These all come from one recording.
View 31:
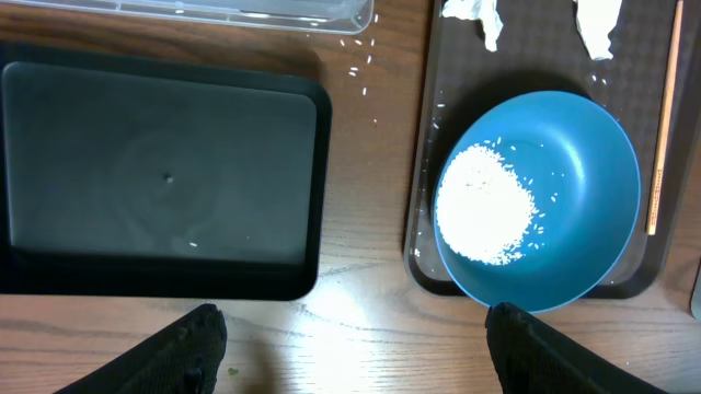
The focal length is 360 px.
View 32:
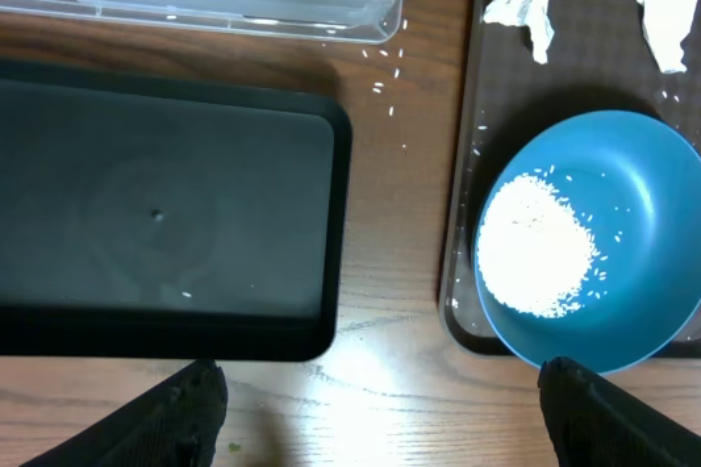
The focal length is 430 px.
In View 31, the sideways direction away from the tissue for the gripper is left.
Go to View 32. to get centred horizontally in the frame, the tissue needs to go left.
